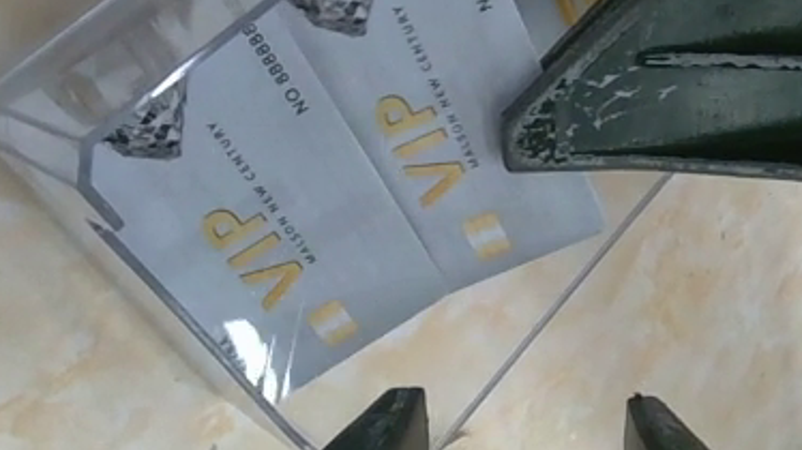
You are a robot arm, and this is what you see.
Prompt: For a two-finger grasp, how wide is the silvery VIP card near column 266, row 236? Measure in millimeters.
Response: 50 millimetres

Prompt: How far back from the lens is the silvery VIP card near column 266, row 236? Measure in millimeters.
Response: 183 millimetres

